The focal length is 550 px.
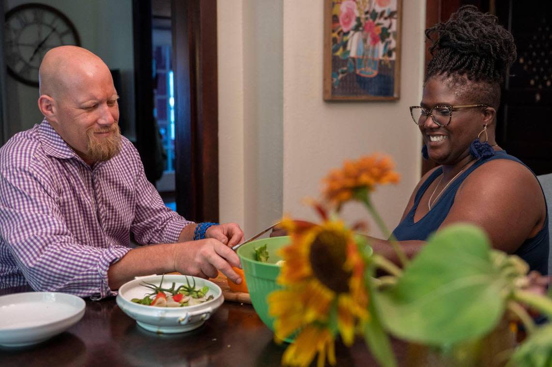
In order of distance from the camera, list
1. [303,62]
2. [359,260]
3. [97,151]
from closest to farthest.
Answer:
[359,260]
[97,151]
[303,62]

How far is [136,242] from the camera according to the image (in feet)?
7.04

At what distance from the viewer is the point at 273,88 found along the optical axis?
2689 millimetres

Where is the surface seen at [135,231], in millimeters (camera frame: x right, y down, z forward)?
(-532, 182, 2068)

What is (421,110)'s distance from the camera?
1663mm

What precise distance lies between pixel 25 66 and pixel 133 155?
13.3ft

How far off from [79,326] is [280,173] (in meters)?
1.69

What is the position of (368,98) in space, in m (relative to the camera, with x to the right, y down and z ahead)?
(0.49, -0.45, 2.88)

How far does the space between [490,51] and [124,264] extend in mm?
1159

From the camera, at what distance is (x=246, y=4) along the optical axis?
9.03ft

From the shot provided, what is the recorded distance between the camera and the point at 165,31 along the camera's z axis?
27.1 feet

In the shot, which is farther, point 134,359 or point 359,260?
point 134,359

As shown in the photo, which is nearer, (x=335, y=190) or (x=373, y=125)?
(x=335, y=190)

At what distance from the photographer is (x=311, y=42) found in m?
2.69

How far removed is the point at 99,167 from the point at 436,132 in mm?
1097

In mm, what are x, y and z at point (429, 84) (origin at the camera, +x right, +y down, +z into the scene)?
(460, -297, 1637)

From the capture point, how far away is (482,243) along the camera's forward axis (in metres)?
0.36

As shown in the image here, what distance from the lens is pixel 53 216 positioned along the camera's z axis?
1.45 metres

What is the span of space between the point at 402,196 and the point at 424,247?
9.29 feet

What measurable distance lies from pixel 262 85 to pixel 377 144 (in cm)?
73

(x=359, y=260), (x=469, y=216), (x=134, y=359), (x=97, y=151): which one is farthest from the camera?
(x=97, y=151)

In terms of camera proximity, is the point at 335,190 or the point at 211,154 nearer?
the point at 335,190

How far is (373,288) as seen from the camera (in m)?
0.37
